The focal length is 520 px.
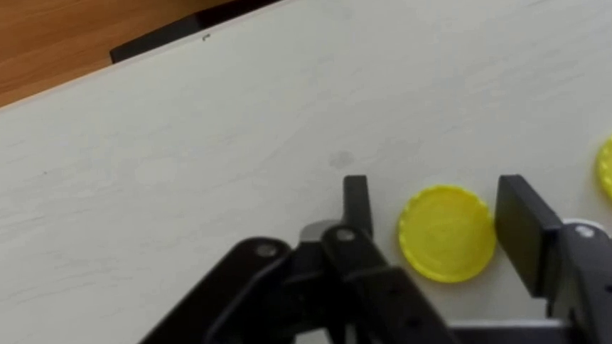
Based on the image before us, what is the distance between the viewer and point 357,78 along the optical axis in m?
0.190

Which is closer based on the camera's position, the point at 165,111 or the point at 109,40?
the point at 165,111

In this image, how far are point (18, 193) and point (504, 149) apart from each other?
0.567 ft

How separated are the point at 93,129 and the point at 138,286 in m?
0.060

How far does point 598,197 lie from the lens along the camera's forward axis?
174mm

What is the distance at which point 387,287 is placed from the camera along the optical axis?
9.8 centimetres

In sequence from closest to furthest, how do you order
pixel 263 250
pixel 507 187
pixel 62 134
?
pixel 263 250
pixel 507 187
pixel 62 134

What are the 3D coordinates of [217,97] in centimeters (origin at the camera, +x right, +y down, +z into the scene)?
(-3.2, -2.8, 19.4)

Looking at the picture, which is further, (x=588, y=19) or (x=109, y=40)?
(x=109, y=40)

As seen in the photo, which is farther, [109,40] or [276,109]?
[109,40]

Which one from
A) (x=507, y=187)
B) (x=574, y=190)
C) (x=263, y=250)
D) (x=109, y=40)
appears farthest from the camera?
(x=109, y=40)

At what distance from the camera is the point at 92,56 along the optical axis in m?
0.944

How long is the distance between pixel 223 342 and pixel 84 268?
11.1 cm

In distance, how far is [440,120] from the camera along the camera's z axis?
0.184 metres

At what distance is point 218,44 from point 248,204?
2.46 inches

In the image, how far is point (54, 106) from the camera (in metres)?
0.199

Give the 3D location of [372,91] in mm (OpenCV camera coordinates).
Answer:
(24, -30, 189)

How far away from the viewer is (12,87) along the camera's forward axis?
0.948m

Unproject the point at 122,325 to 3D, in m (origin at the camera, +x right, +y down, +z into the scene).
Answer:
(-0.060, 0.051, 0.181)

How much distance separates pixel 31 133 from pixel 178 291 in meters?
0.080

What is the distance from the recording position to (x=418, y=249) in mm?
175

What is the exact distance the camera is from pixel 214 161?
18.9 cm
